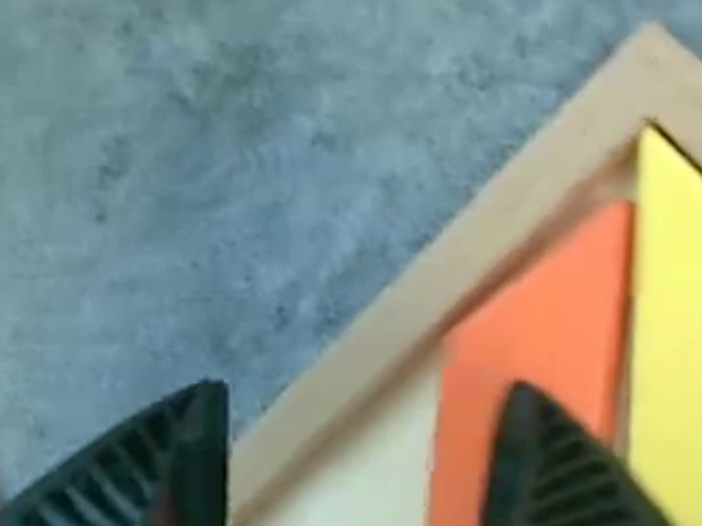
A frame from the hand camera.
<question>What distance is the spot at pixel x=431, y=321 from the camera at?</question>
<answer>about 0.157 metres</answer>
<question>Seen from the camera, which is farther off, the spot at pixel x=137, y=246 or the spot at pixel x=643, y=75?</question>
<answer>the spot at pixel x=137, y=246</answer>
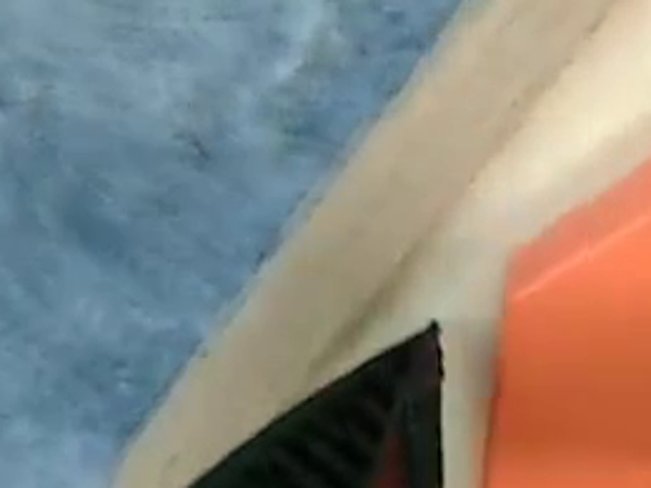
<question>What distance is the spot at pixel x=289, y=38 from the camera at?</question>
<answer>about 0.111 metres</answer>
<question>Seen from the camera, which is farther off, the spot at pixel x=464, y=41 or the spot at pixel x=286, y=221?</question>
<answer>the spot at pixel x=286, y=221</answer>
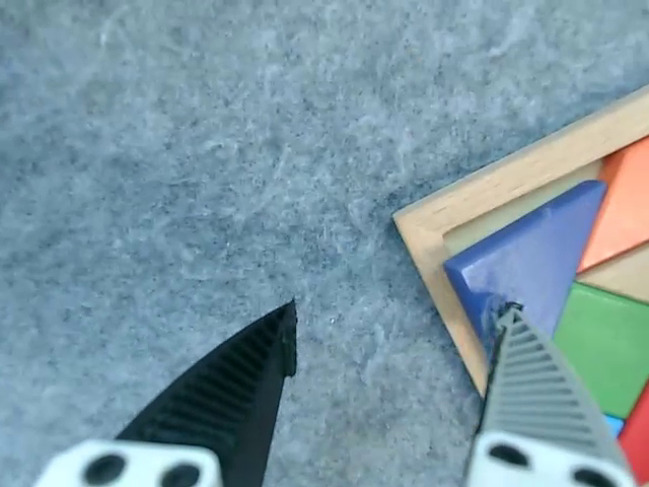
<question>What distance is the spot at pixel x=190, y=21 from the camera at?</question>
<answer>about 0.118 metres</answer>
